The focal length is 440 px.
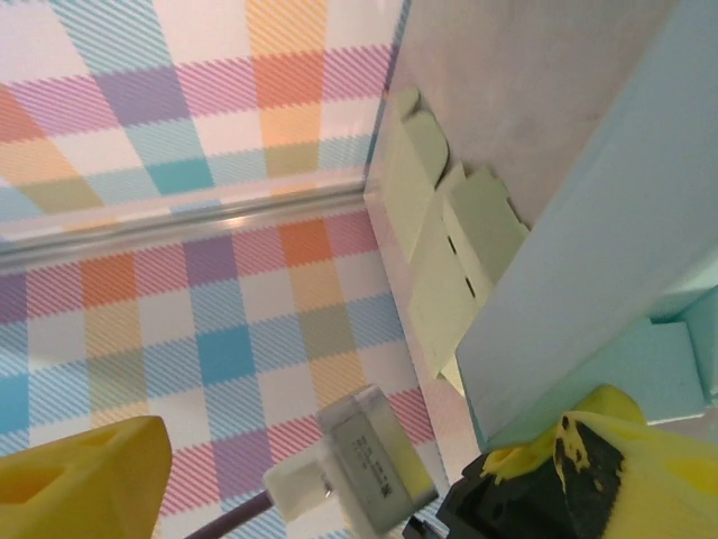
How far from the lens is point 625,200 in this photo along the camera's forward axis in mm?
83

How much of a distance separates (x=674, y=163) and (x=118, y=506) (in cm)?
11.1

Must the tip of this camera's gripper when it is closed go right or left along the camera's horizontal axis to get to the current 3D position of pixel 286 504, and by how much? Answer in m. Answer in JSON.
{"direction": "left", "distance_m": 0.027}

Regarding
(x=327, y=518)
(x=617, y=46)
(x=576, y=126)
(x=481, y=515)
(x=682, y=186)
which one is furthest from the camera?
(x=327, y=518)

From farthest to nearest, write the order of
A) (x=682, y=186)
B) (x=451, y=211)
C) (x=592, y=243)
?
(x=451, y=211)
(x=592, y=243)
(x=682, y=186)

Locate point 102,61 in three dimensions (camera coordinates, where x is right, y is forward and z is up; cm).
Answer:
(-27.0, 46.9, 22.5)

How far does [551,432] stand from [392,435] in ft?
0.22

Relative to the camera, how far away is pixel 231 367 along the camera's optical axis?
0.73 metres

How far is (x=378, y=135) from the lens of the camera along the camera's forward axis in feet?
2.16

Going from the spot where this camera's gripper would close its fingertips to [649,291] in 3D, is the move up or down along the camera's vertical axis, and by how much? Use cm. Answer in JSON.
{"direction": "up", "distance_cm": 3.1}

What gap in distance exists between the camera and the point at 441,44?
0.41 m

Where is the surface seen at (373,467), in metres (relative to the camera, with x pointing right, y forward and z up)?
(0.006, 0.143, -0.064)

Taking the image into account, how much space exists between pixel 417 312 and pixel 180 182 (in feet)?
1.44

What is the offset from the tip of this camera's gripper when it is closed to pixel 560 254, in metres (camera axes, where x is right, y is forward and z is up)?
(0.047, 0.011, 0.039)

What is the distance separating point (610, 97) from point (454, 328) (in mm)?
250

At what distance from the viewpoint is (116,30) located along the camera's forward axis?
44.2 cm

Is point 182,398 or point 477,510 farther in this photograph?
point 182,398

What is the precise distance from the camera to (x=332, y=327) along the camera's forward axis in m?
0.78

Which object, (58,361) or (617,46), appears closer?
(617,46)

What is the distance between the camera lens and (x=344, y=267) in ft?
2.69

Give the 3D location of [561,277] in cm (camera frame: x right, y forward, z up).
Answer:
(4.9, 10.4, -0.2)

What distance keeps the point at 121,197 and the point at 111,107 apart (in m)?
0.20

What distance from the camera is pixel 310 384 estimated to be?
0.74 m

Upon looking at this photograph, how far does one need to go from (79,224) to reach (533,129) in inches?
28.78

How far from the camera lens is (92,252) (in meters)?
0.77

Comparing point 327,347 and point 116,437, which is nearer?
point 116,437

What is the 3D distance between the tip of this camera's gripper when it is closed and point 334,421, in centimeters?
5.6
